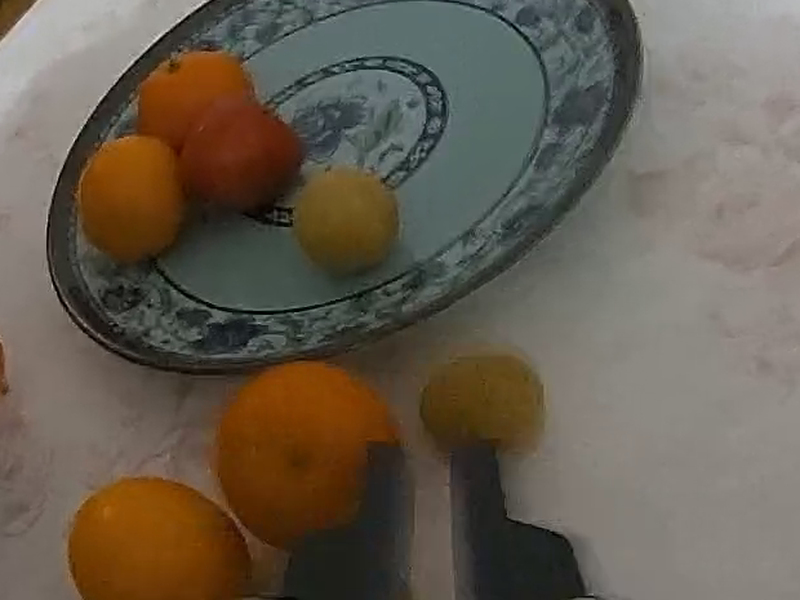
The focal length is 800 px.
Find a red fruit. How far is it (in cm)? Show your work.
Location: (238, 159)
Edges: (221, 206), (262, 107)
Size in pixels = sqrt((262 - 221)^2 + (206 - 107)^2) = 107 px
Actual size: about 2.7 cm
Distance from the camera = focal length * actual size / size in pixels = 800 * 2.7 / 107 = 20.2 cm
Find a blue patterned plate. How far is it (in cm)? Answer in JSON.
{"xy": [467, 66], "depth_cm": 22.3}
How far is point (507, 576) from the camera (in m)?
0.09
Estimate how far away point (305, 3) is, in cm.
26.9
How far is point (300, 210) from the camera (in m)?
0.18
